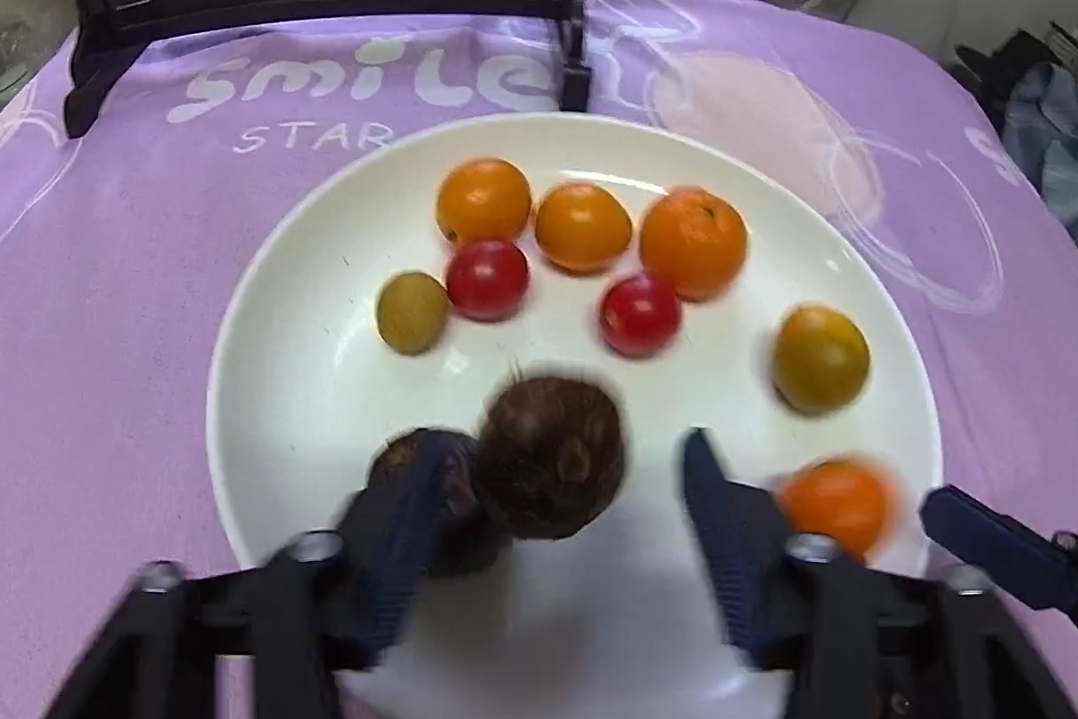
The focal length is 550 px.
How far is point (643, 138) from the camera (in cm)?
24.7
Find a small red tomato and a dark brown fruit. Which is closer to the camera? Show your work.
Small red tomato: at (488, 277), depth: about 18.9 cm
Dark brown fruit: at (547, 466), depth: about 11.3 cm
Depths: 11.3 < 18.9
Closer to the camera: dark brown fruit
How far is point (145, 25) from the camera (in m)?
0.268
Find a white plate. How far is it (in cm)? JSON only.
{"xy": [581, 659], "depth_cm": 13.7}
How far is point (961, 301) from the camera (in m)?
0.254
